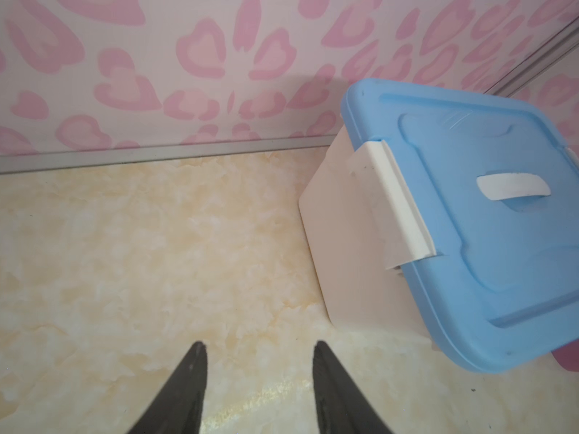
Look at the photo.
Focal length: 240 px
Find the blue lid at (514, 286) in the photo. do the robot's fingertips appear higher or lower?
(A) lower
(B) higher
A
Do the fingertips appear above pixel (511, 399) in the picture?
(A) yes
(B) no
A
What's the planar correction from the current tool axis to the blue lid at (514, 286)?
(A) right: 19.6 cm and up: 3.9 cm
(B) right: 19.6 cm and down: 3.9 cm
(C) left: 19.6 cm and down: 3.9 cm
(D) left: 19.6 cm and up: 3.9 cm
B
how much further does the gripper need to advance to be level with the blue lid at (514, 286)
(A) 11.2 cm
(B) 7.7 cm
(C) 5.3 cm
B
